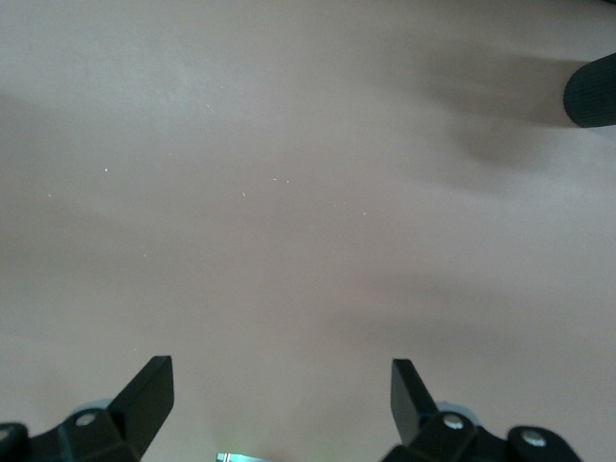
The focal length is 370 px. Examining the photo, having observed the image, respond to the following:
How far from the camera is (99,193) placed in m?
0.593

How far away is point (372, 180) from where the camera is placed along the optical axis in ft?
1.926

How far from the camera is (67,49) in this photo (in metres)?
0.552

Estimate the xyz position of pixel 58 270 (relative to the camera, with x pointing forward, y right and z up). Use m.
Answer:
(0.617, -0.422, -0.064)

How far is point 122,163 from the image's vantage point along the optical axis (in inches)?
22.97

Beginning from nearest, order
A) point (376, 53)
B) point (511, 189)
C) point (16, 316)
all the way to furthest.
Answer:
point (376, 53) < point (511, 189) < point (16, 316)

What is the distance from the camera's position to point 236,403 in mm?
663

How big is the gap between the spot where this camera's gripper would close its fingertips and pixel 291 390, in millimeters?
540

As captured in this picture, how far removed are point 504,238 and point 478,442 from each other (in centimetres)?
57.4

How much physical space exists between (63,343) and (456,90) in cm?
77.3

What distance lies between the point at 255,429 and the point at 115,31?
2.281 ft

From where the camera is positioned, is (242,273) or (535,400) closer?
(242,273)

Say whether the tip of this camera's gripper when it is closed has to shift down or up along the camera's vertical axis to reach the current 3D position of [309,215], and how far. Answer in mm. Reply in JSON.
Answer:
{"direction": "up", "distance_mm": 88}

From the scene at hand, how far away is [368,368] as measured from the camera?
648 millimetres

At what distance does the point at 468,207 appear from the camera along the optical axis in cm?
59.4

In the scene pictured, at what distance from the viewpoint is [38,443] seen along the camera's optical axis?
0.101m

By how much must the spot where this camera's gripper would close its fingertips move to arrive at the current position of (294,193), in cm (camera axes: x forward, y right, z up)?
(42.8, -1.5, 12.1)

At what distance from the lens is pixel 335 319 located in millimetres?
631

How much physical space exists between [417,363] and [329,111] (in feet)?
1.471

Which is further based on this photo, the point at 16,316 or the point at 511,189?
the point at 16,316

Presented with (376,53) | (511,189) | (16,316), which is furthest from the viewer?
(16,316)

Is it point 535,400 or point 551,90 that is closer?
point 551,90

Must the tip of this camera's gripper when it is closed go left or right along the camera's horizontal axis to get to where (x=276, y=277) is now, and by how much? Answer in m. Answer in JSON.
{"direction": "left", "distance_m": 0.045}

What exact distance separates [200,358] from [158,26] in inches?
21.06

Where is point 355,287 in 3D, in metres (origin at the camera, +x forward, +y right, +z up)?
(0.620, 0.075, -0.091)

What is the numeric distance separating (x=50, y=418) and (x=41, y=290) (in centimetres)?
24.5

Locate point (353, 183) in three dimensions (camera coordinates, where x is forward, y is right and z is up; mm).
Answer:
(588, 68, 77)
